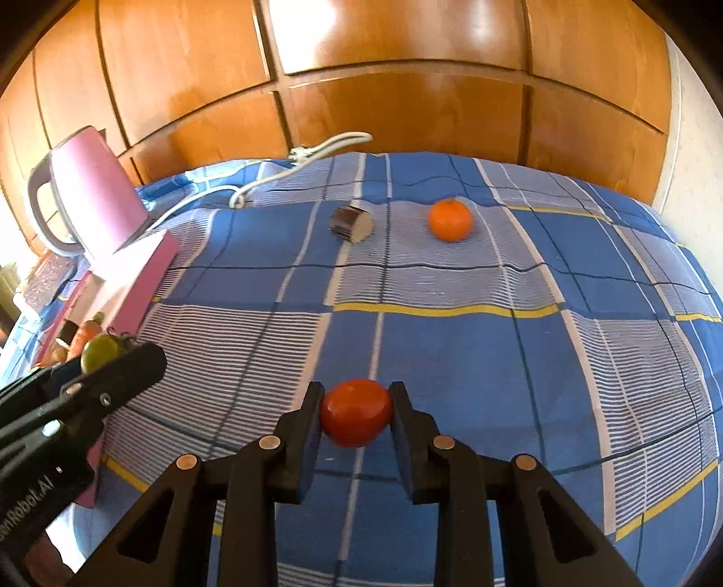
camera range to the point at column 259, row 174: 38.0cm
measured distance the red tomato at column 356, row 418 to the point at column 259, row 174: 41.3cm
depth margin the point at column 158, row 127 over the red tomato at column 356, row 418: 24.8cm
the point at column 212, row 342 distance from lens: 18.4cm
